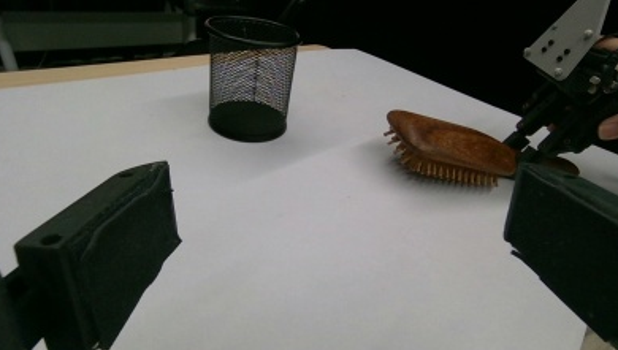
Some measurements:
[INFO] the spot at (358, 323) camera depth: 20.2 cm
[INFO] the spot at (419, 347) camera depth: 19.6 cm
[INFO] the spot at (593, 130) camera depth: 30.8 cm
